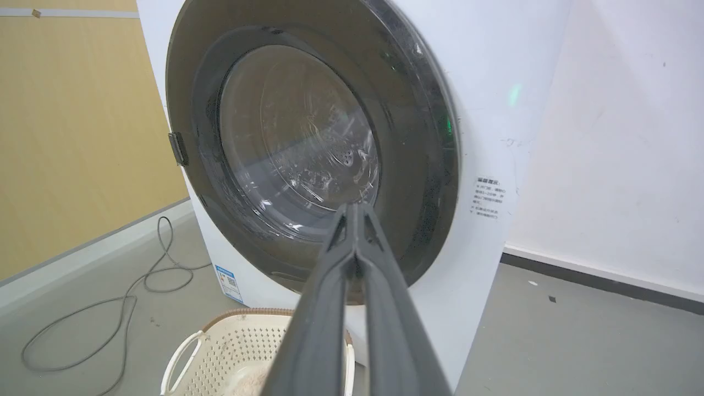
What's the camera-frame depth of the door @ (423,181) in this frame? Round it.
30 cm
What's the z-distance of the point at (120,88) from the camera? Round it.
89 cm
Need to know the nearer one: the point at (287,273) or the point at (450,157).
The point at (450,157)
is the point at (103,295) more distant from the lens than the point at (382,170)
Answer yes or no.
Yes
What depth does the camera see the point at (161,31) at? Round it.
43 cm
